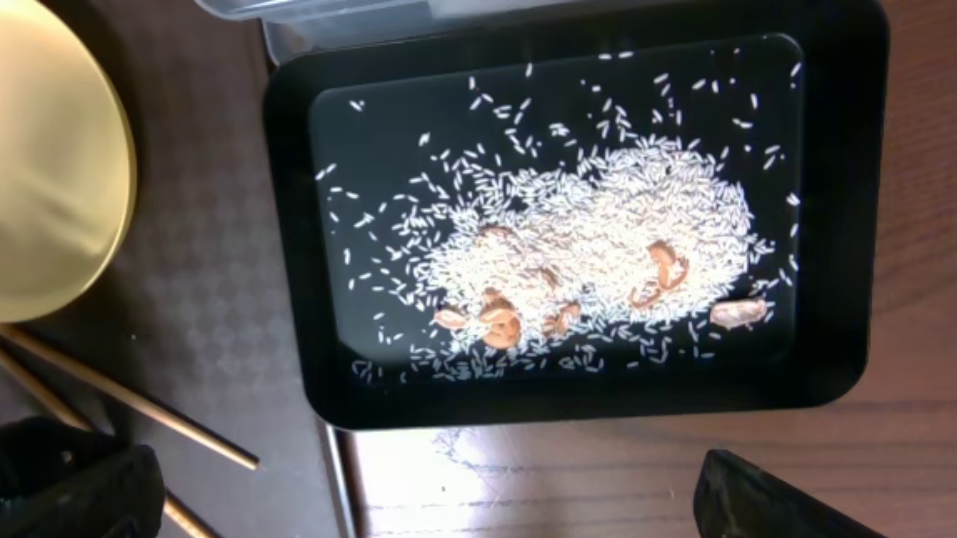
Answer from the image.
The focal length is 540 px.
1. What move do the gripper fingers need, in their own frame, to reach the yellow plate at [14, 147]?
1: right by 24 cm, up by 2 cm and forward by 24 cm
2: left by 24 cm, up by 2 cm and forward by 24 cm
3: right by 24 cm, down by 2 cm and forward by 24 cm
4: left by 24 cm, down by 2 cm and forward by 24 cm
2
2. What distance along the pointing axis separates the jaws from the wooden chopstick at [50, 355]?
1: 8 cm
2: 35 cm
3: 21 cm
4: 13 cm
3
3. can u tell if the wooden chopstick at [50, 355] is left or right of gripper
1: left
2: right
1
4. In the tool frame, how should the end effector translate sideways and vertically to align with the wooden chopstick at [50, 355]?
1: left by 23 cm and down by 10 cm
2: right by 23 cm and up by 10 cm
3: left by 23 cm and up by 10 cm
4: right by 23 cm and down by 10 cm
1
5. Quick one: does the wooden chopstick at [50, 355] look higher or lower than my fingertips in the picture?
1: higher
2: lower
1
